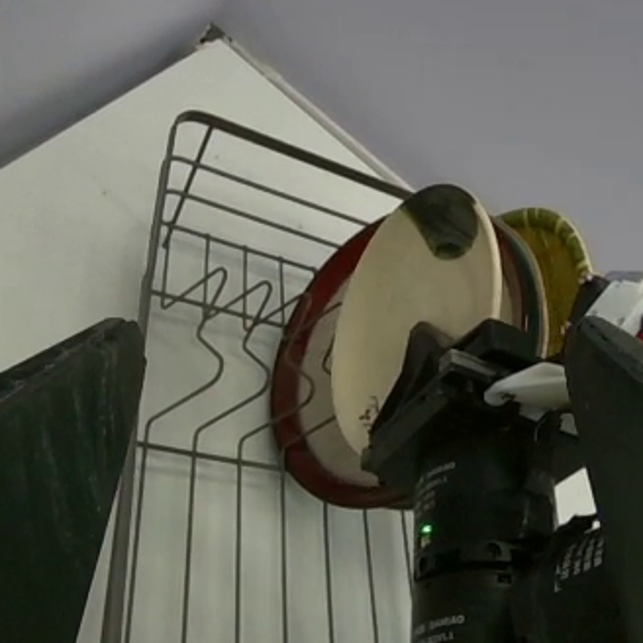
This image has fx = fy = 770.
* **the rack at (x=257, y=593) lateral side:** left
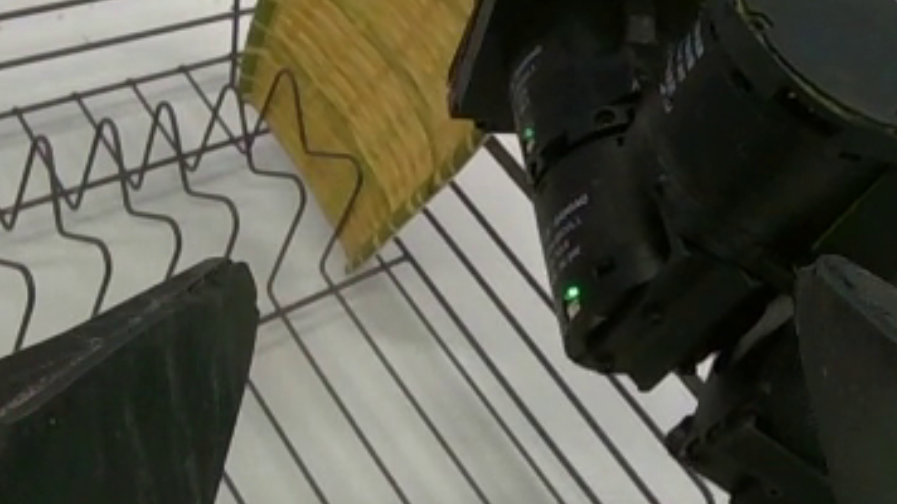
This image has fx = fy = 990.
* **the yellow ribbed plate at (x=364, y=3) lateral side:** left
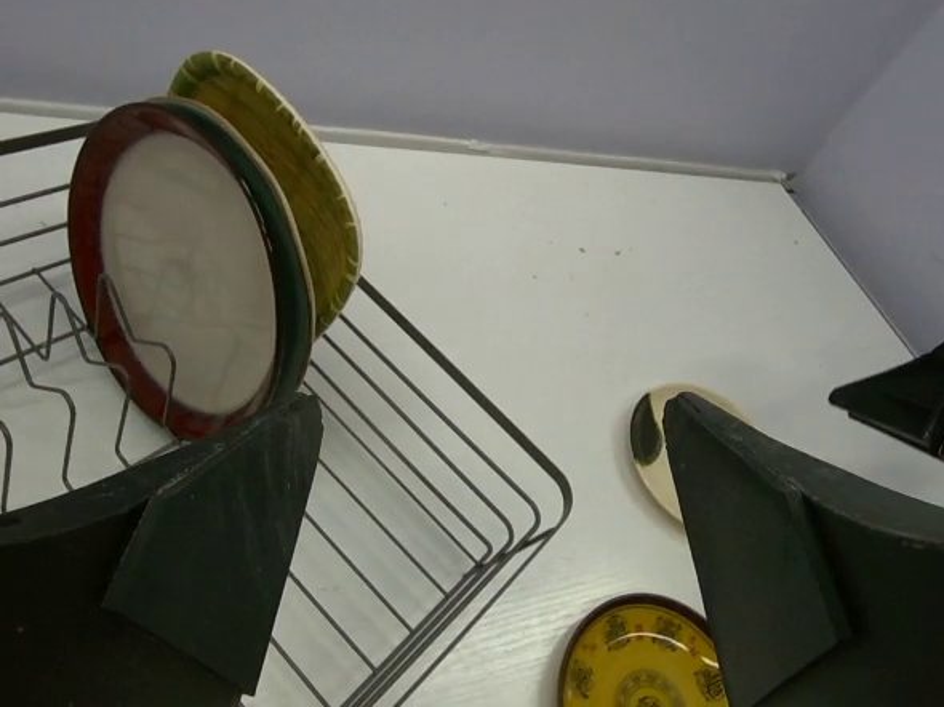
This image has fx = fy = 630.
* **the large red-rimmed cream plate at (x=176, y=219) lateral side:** left
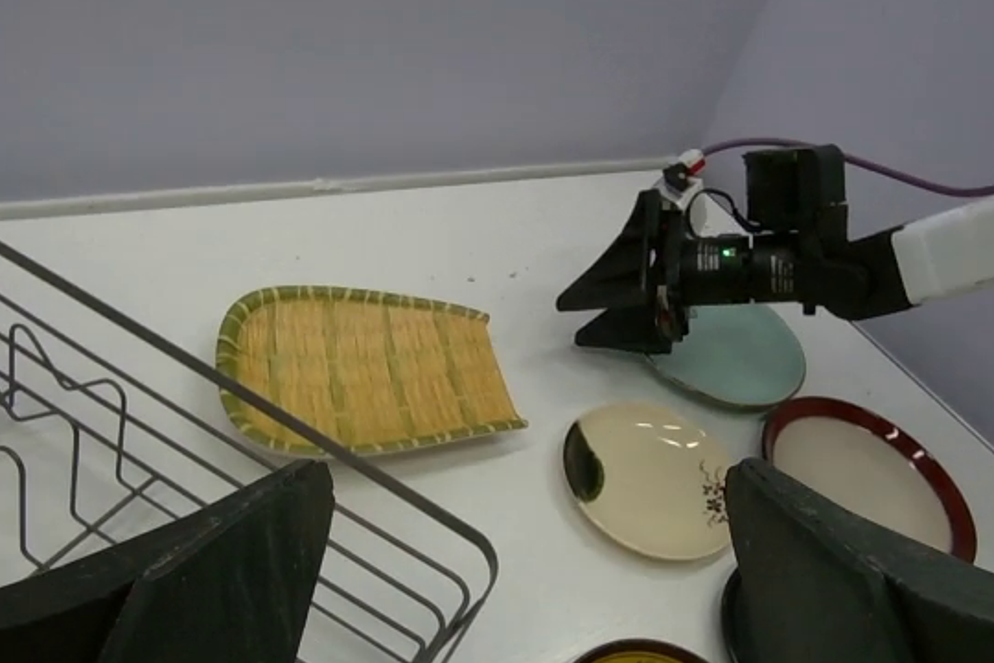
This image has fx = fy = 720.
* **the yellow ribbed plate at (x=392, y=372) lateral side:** left
